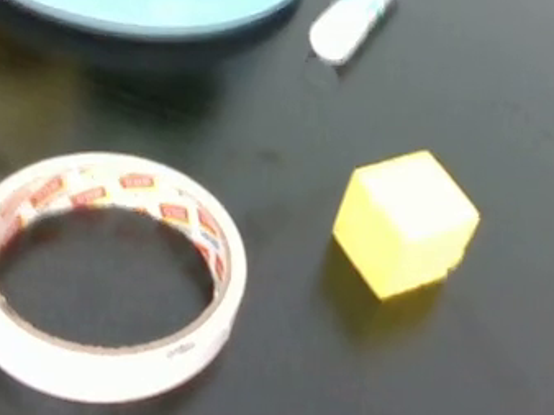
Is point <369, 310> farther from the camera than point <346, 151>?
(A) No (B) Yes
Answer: (A) No
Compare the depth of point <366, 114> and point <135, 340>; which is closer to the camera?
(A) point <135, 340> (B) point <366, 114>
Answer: (A) point <135, 340>
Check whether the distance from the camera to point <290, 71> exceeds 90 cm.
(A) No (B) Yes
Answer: (A) No
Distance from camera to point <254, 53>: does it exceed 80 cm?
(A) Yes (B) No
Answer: (B) No
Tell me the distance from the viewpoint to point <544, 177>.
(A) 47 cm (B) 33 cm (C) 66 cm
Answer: (A) 47 cm
